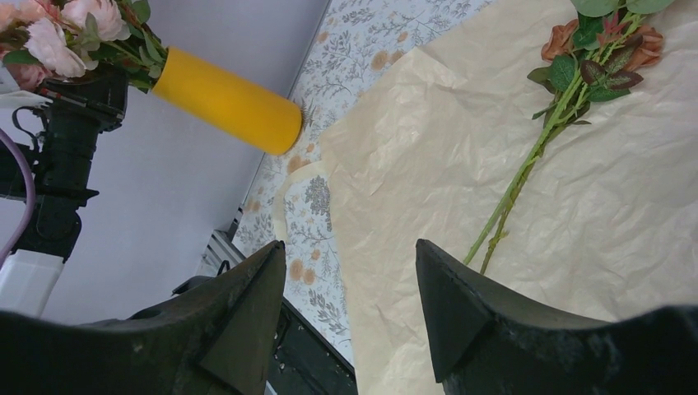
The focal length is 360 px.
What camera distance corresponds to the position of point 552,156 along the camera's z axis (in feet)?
1.28

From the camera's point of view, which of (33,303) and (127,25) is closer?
(33,303)

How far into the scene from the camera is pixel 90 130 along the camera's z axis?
19.76 inches

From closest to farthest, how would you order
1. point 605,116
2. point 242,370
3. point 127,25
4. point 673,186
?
point 242,370
point 673,186
point 605,116
point 127,25

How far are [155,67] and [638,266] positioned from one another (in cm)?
68.0

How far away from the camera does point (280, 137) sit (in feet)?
2.40

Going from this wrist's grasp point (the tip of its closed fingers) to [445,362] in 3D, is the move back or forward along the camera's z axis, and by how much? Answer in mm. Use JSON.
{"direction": "back", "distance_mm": 46}

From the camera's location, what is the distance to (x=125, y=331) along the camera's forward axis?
0.05 metres

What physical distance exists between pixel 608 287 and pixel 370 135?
14.78 inches

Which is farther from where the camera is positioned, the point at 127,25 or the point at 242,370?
the point at 127,25

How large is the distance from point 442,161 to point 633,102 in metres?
0.21

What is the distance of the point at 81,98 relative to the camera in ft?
1.60

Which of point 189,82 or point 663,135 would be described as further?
point 189,82

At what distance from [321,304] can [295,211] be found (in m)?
0.20

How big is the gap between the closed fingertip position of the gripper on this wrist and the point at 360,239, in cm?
40.2

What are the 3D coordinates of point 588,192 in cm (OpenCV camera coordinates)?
(23.7, -1.0, 35.5)

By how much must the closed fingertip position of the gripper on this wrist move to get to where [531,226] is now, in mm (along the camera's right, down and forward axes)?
(196, 9, 237)

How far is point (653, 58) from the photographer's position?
337 mm

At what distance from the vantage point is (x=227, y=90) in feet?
2.10

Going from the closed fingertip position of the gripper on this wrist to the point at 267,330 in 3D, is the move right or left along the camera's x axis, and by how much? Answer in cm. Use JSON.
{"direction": "left", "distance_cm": 2.7}

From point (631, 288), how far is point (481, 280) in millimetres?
309

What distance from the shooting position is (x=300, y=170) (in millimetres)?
717

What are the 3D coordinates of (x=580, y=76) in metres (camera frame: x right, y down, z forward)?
(0.234, -0.128, 0.360)

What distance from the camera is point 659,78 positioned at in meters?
0.34

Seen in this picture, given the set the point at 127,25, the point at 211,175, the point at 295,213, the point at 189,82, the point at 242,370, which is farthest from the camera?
the point at 211,175

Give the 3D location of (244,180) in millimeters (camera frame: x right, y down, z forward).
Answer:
(-278, -54, 914)

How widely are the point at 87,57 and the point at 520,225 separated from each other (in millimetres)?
605
